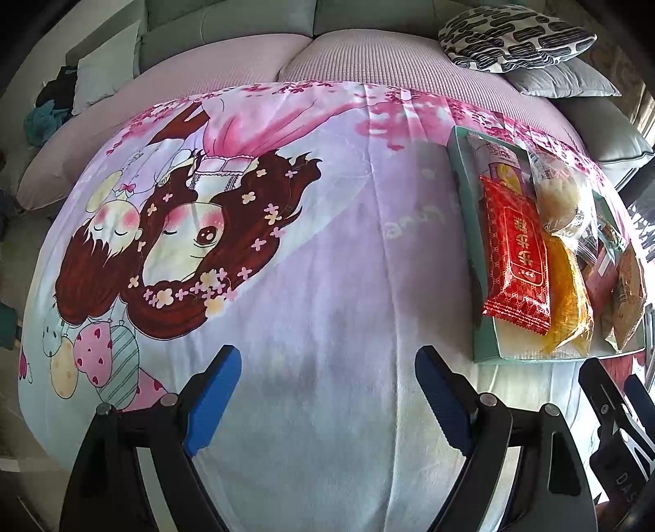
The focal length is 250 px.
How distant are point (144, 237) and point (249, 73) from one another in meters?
0.42

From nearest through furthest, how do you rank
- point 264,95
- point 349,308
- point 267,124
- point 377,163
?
point 349,308 < point 377,163 < point 267,124 < point 264,95

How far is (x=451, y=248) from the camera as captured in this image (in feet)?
0.58

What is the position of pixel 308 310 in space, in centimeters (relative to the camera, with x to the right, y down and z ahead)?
(-1.2, 1.9, 16.4)

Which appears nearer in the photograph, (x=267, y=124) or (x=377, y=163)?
(x=377, y=163)

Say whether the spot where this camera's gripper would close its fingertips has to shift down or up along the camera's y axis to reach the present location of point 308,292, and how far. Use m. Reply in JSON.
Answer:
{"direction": "up", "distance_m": 0.027}

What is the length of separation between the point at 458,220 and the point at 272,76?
0.47m

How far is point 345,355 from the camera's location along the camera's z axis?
15.2 cm

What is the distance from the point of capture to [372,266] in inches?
6.88

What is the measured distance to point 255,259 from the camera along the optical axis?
0.18 metres

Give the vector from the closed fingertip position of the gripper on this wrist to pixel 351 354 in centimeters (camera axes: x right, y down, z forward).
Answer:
(1.6, 1.1, 2.1)

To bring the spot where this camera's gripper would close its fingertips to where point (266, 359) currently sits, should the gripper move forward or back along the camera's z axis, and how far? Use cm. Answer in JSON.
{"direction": "forward", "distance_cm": 2.2}

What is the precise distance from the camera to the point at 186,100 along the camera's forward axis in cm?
29.6

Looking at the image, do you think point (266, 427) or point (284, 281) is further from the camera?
point (284, 281)

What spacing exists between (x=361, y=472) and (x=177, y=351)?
148mm

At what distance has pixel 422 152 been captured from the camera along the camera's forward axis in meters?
0.22

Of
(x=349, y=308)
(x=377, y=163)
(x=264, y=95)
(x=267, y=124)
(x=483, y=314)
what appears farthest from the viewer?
(x=264, y=95)

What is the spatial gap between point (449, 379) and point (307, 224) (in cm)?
14.8

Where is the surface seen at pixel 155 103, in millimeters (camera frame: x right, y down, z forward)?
(-376, -391, 349)

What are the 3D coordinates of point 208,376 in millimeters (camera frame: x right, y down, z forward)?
(-46, 37, 86)

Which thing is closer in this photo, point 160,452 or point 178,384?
point 160,452

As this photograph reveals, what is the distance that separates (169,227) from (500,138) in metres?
0.42

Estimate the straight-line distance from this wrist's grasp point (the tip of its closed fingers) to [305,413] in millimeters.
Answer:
48

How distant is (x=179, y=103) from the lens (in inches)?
11.60

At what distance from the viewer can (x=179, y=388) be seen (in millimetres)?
142

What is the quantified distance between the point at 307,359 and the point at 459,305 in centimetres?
11.2

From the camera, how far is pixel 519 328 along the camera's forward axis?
14.2cm
